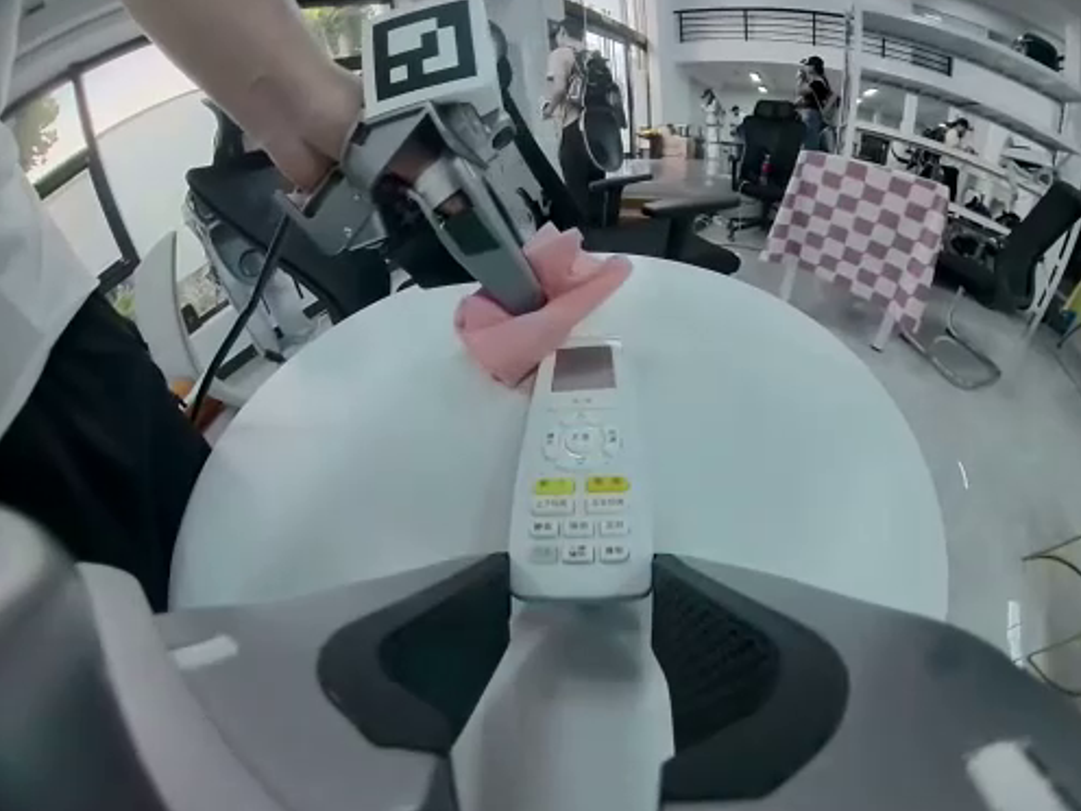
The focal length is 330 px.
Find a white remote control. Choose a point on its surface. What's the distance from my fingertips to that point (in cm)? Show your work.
Where the fingertips would meet: pixel (564, 551), depth: about 10.7 cm
White remote control: pixel (580, 513), depth: about 12.3 cm
Ahead = object depth - fingertip depth = 12.3 - 10.7 = 1.6 cm
Right of the fingertips: about 0.6 cm
Down from the fingertips: about -0.8 cm
Total distance = sqrt(ahead^2 + right^2 + down^2) = sqrt(1.6^2 + 0.6^2 + (-0.8)^2) = 1.9 cm
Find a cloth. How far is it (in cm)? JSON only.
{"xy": [504, 343], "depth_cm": 19.7}
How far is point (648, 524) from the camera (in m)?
0.12
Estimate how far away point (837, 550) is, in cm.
11.3
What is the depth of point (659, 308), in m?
0.26
